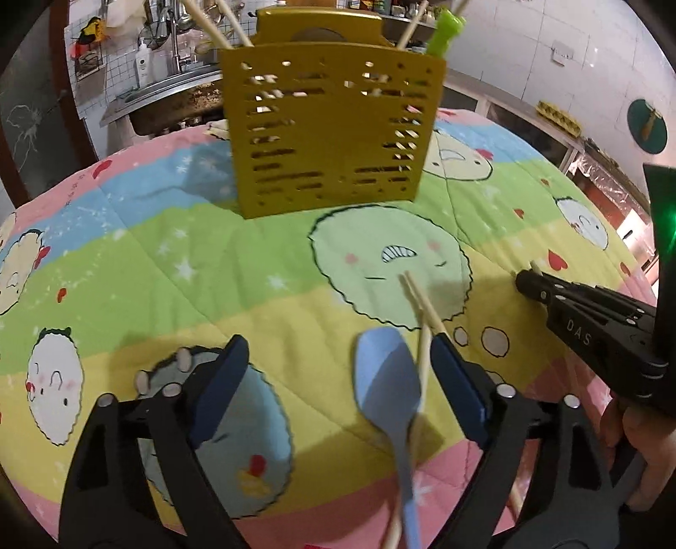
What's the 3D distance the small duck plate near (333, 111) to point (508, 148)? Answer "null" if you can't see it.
null
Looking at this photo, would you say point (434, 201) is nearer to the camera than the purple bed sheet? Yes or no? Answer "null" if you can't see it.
null
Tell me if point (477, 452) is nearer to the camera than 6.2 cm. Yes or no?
No
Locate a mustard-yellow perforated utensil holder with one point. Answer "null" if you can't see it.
(333, 139)
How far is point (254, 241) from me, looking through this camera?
About 17.7 cm.
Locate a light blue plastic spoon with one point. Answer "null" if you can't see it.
(387, 388)
